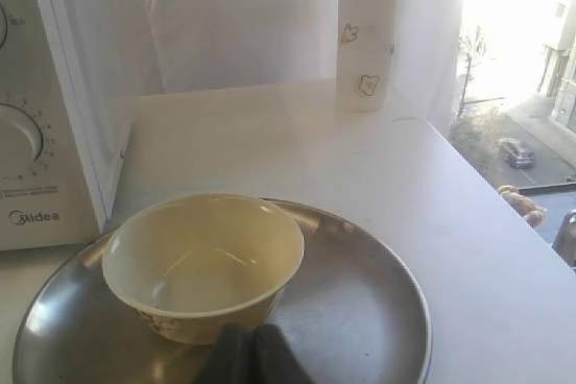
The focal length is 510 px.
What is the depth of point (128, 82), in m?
0.656
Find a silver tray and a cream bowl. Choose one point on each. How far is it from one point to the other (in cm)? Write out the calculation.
Silver tray: pixel (97, 380), depth ~ 32.2 cm
Cream bowl: pixel (201, 263), depth ~ 40.3 cm
Difference in the image plane ~ 8.9 cm
Depth difference = 40.3 - 32.2 = 8.1 cm
Straight-line distance = sqrt(difference in the image plane**2 + depth difference**2) = sqrt(8.9**2 + 8.1**2) = 12.0 cm
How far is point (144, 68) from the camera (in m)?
0.849
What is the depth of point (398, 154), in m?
0.574
